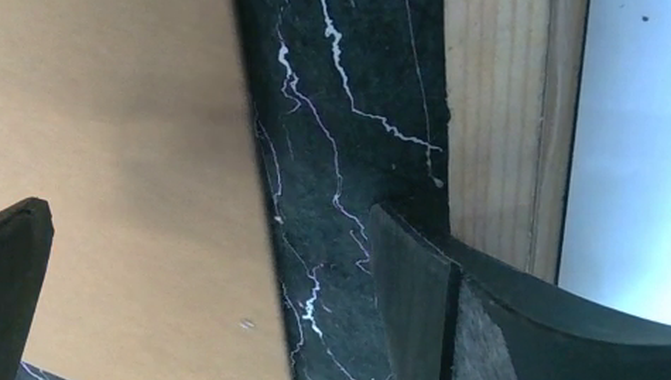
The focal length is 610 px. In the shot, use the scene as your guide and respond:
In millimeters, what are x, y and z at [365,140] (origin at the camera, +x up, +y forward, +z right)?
(11, 143, 6)

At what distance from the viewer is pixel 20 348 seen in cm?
12.4

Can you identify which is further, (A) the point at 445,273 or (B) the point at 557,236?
(B) the point at 557,236

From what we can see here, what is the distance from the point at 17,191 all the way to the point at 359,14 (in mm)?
149

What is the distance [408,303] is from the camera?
125 millimetres

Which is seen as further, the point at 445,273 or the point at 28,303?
the point at 28,303

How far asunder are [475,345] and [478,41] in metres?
0.05

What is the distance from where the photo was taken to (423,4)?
11.7 centimetres

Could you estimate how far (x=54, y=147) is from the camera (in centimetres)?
18.2

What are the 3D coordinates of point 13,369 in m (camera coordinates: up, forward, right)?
(-0.037, 0.121, -0.066)

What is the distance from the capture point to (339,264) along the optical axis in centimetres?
17.4

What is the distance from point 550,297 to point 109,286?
178mm

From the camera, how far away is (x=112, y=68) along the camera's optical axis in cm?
15.1

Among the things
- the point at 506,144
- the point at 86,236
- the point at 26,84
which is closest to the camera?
the point at 506,144

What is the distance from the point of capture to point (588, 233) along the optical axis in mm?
139

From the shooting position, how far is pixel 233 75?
0.460ft

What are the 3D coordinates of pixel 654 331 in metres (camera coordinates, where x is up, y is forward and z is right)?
(-0.016, 0.076, 0.035)

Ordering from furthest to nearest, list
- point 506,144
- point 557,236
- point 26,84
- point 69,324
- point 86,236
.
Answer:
1. point 69,324
2. point 86,236
3. point 26,84
4. point 557,236
5. point 506,144

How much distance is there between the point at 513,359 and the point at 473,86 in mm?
51

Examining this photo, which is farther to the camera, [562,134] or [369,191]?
[369,191]

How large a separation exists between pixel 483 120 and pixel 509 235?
0.090 feet

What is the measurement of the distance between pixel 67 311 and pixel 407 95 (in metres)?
0.19

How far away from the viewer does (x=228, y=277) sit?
0.640 ft
